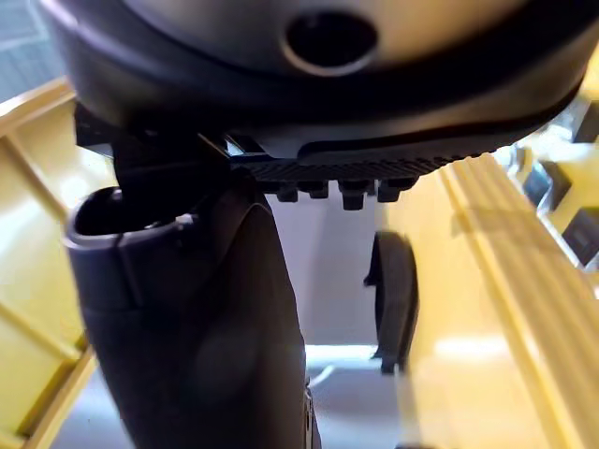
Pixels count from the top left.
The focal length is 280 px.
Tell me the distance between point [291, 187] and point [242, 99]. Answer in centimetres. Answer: That's roughly 5.5 cm.
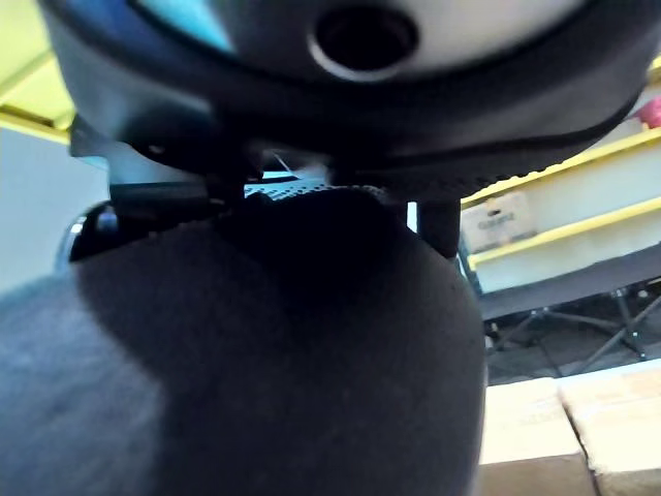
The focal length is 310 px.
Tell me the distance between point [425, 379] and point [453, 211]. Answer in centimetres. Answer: That's roughly 7.2 cm.
